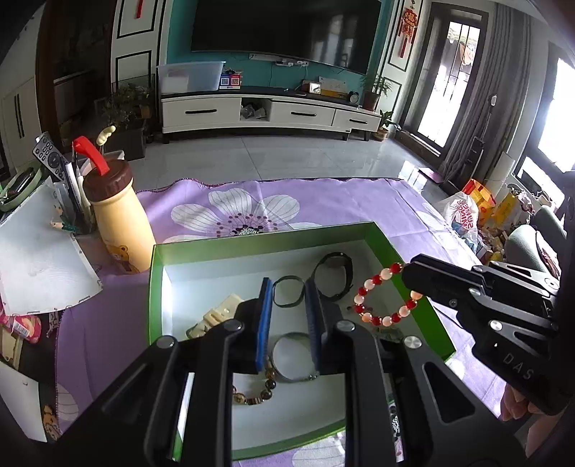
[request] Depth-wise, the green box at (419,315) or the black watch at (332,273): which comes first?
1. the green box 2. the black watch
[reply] 1.
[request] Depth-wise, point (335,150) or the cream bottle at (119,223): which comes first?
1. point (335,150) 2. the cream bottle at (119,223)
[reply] 2.
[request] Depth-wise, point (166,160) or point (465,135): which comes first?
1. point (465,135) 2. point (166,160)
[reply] 2.
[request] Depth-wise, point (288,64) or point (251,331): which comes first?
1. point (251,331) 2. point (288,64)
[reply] 1.
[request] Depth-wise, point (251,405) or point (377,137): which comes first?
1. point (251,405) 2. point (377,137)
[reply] 1.
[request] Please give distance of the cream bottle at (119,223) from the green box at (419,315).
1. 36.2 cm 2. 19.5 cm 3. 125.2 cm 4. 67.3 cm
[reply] 1.
